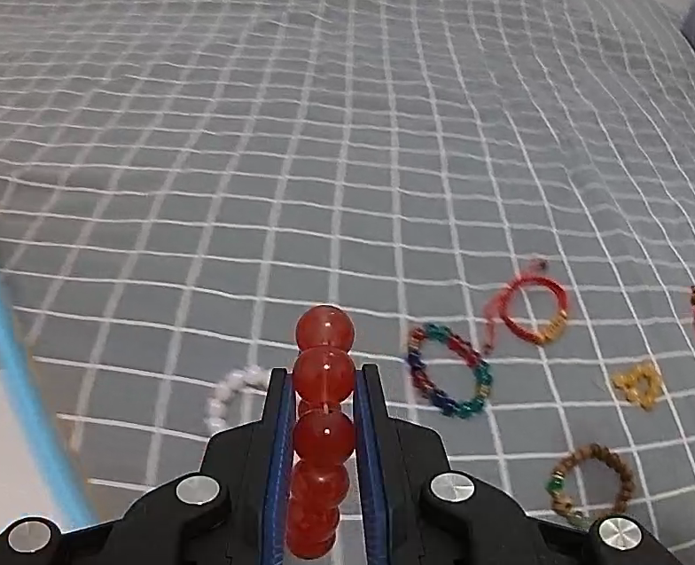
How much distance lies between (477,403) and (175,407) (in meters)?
0.181

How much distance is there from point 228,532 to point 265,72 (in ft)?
2.067

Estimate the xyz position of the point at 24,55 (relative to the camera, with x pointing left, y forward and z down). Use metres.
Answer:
(0.446, 0.611, -0.312)

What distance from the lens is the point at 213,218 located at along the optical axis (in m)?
0.423

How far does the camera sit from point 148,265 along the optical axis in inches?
14.78

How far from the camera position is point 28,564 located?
0.179 feet

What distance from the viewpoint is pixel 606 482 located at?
294 mm

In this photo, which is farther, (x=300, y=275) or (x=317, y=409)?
(x=300, y=275)

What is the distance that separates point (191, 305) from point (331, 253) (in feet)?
0.379

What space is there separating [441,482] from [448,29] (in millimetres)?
826

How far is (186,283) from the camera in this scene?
1.205 feet

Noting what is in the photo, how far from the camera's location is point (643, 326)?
393 mm

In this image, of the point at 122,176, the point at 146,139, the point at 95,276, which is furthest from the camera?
the point at 146,139

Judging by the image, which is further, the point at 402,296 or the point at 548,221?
the point at 548,221

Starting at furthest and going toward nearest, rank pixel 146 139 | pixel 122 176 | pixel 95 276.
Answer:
pixel 146 139 → pixel 122 176 → pixel 95 276

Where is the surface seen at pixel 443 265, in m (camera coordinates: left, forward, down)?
(-0.075, 0.420, -0.013)

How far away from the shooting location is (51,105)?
531mm

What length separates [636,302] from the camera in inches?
16.23

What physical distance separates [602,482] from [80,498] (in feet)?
0.937

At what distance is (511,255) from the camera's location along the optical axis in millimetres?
440

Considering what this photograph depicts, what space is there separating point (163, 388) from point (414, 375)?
15.4 centimetres

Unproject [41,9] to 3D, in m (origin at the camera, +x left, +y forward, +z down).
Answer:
(0.504, 0.715, -0.449)
